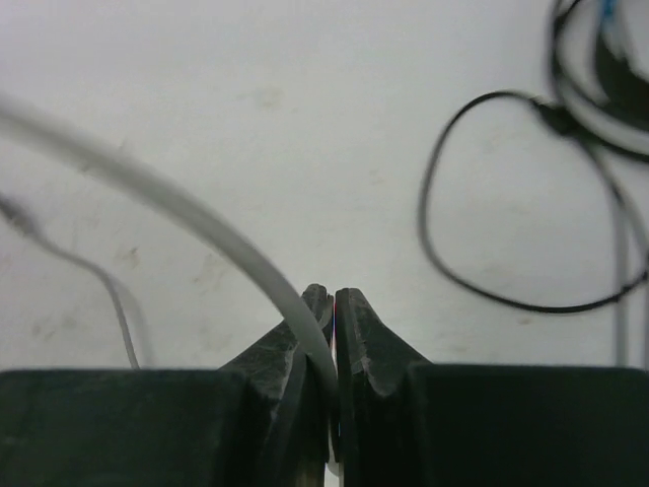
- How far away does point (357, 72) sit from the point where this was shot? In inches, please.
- 13.7 inches.
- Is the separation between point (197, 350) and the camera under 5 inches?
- No.
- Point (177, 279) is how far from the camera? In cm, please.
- 31.3 centimetres.
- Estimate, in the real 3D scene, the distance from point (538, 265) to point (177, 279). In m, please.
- 0.241 metres.
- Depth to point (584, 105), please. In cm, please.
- 29.8 centimetres.
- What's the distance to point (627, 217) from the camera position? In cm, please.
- 26.9 centimetres.
